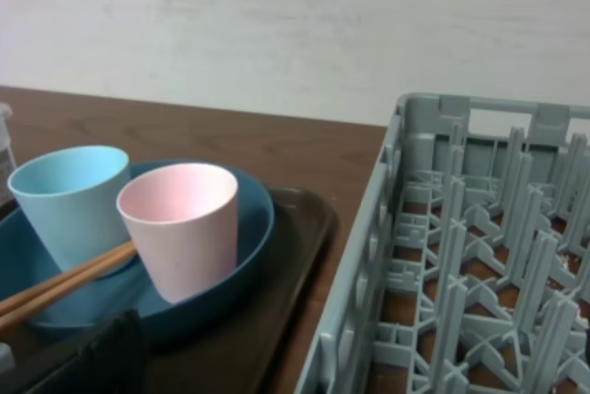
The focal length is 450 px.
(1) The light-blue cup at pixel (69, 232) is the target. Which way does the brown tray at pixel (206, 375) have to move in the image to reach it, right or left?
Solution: left
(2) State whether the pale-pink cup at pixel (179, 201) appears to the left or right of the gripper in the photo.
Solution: left
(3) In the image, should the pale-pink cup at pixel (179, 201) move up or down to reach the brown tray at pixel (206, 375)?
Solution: down
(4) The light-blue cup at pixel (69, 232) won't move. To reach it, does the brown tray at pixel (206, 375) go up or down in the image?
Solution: up
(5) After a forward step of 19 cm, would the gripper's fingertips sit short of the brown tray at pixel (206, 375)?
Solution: no
